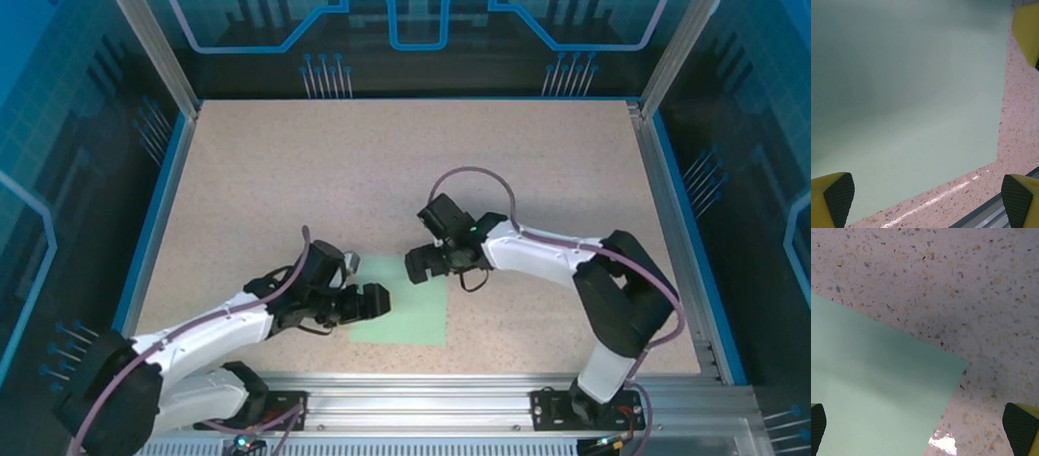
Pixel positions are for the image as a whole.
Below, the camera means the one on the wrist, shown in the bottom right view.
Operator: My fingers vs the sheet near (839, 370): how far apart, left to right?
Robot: I'd say 54 millimeters to the left.
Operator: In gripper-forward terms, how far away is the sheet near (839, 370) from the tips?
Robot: Around 44 millimeters forward.
